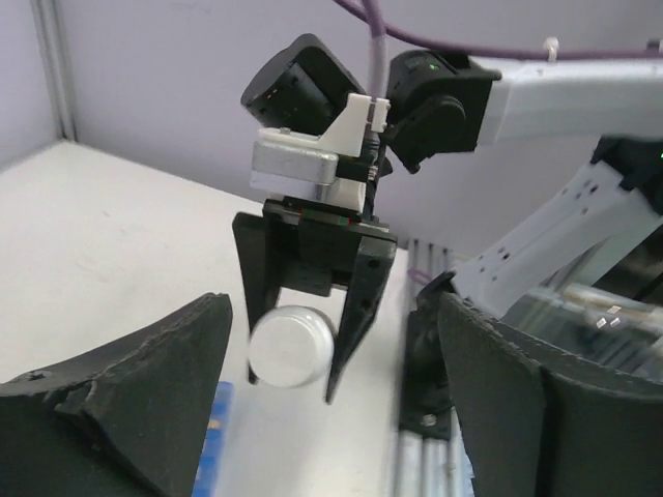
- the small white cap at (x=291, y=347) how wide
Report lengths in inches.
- 2.0 in.
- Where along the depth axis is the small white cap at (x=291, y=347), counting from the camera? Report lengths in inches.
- 9.4 in.
